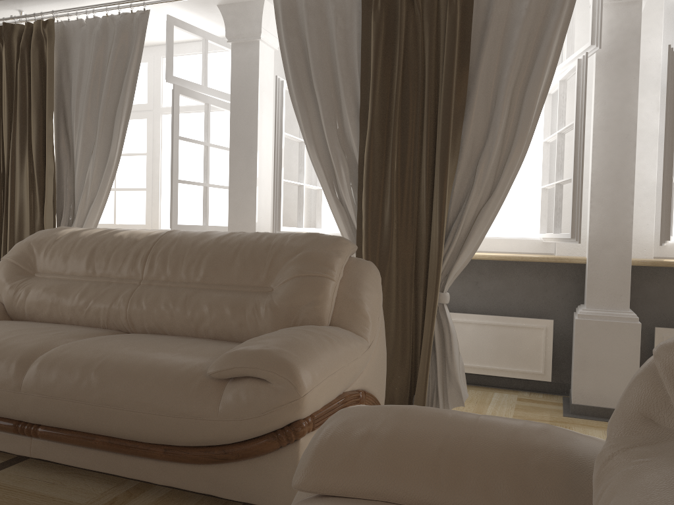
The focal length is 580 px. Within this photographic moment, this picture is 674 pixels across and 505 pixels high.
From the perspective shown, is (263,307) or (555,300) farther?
(555,300)

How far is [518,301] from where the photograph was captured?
3454 millimetres

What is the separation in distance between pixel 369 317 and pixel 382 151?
0.95 meters

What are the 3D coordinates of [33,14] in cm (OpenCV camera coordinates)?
(-191, -150, 368)

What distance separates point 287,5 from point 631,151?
1933mm

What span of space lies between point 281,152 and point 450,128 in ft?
3.45

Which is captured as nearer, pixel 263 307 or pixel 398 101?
pixel 263 307

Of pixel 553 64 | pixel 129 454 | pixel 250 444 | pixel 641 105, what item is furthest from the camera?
pixel 641 105

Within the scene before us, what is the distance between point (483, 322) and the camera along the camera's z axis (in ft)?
11.2

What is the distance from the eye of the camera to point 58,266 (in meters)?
2.76

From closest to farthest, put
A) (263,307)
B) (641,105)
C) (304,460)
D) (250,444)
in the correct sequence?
(304,460) → (250,444) → (263,307) → (641,105)

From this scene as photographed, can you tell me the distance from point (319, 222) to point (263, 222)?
1.36 feet

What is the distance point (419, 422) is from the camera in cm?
106

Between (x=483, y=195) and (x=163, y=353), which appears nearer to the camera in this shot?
(x=163, y=353)

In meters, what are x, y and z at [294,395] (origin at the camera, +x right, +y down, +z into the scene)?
(-0.12, 0.41, 1.66)

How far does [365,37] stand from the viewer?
115 inches

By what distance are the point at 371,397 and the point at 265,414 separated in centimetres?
70

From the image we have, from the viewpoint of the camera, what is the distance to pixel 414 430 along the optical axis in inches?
40.6

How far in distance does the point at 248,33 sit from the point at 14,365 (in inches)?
95.1

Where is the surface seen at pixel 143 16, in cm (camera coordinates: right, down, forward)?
(-115, -140, 348)

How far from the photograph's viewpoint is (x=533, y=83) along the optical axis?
2.70 m

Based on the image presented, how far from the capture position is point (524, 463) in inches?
36.9

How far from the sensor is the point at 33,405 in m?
1.99
